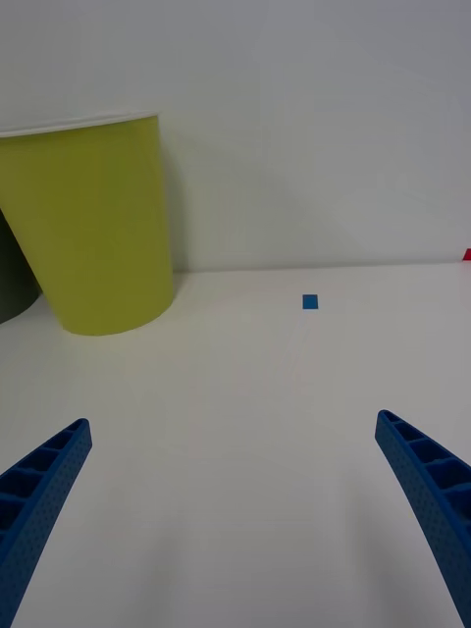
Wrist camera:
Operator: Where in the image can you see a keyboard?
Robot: no keyboard in this image
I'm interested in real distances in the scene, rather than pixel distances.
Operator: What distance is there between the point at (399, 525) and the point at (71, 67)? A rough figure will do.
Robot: ~58 cm
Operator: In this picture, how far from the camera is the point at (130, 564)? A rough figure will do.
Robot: ~24 cm
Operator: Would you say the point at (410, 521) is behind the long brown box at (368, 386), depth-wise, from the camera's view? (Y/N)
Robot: no long brown box in view
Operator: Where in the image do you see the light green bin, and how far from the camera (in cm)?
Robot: (97, 231), 39 cm
